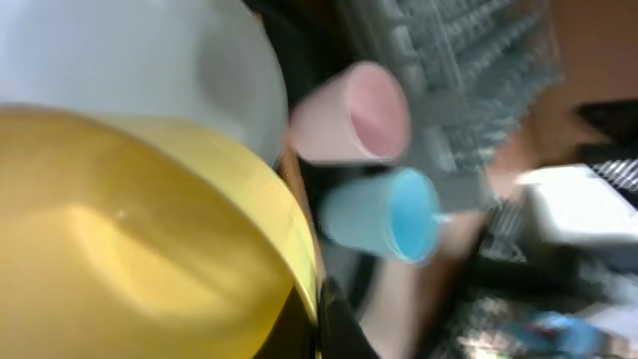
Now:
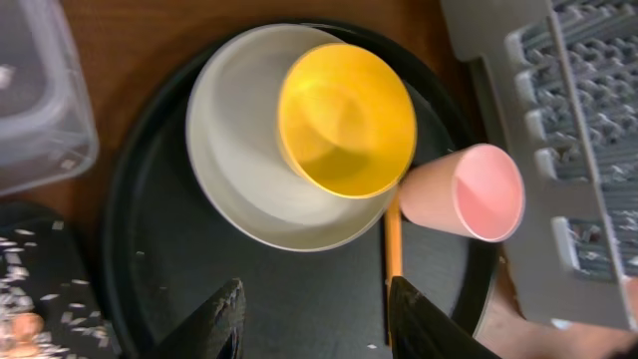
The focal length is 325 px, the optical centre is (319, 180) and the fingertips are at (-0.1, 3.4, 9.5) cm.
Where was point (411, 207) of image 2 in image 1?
[306, 146]
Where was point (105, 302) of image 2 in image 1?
out of view
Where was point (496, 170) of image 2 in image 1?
[377, 86]
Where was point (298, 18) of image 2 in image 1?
out of view
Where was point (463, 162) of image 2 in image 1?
[348, 82]
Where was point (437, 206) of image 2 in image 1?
[330, 136]
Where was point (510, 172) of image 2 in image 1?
[390, 85]
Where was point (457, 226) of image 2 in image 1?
[354, 152]
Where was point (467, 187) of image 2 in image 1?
[354, 111]
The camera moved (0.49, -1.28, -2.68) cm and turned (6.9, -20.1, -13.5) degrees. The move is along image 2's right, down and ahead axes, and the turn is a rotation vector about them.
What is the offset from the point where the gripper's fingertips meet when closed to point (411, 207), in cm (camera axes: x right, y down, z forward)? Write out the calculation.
Same point in image 1: (306, 146)
Lens distortion: small
Without the rotation = (306, 146) rotated by (-6.9, 20.1, 13.5) degrees = (426, 196)
Parallax in x = 426 − 411 = 15 px
Pixels from centre = 426 − 319 = 107 px
Depth = (focal length × move right − pixels from centre × move ahead) ÷ parallax = (325 × 0.49 − 107 × (-2.68)) ÷ 15 = (159.25 − (-286.76)) ÷ 15 = 446.01 ÷ 15 = 29.7 cm
Right of the camera = (x − centre x) × depth ÷ focal length = (411 − 319) × 29.7 ÷ 325 = 8.4 cm
Down from the camera = (y − centre y) × depth ÷ focal length = (207 − 180) × 29.7 ÷ 325 = 2.5 cm
Offset = (right, down, depth) − fingertips = (8.4, 2.5, 29.7) − (-0.1, 3.4, 9.5) = (8.5, -0.9, 20.2) cm
If I closed now, would that point be between the fingertips? no
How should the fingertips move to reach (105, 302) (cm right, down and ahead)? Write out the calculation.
Same point in image 1: out of view, so can't triangulate
Depth by eye ≈ 20.7 cm
Right of the camera ≈ -13.9 cm
Down from the camera ≈ 7.9 cm
Offset = (right, down, depth) − fingertips = (-13.9, 7.9, 20.7) − (-0.1, 3.4, 9.5) = (-13.8, 4.5, 11.2) cm
If I closed now, would that point be between the fingertips? no
